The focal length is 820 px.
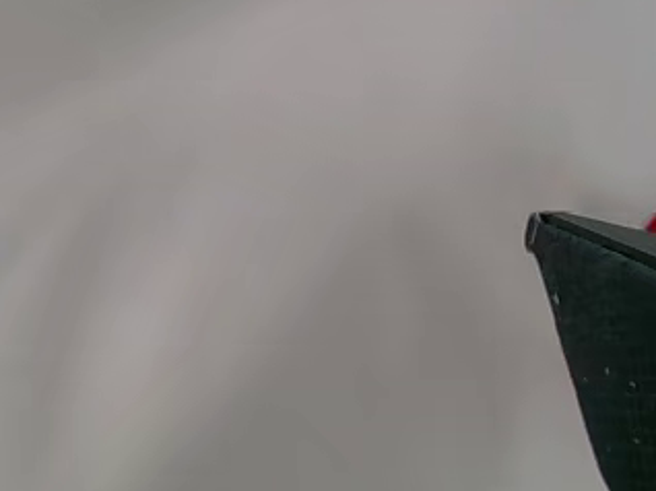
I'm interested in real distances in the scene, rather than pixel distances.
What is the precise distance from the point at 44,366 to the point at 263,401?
48mm

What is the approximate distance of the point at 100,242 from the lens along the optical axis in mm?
197

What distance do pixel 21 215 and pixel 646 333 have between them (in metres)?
0.16

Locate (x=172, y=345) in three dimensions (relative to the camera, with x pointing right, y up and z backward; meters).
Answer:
(-0.035, -0.022, -0.184)

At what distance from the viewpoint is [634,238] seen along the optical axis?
0.09 metres

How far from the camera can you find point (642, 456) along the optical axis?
8.6 cm

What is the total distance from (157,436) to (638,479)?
108mm

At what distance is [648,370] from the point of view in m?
0.08

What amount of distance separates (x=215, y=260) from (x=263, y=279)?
0.49 inches

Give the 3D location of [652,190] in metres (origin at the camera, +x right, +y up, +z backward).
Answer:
(0.090, 0.016, -0.242)

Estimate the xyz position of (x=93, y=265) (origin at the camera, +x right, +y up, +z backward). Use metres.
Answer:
(-0.056, -0.005, -0.193)

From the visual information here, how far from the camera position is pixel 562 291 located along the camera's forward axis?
10.3 cm

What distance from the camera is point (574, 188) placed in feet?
0.77

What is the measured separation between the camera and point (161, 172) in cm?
21.3

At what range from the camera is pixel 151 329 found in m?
0.18

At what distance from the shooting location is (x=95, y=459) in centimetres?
16.5
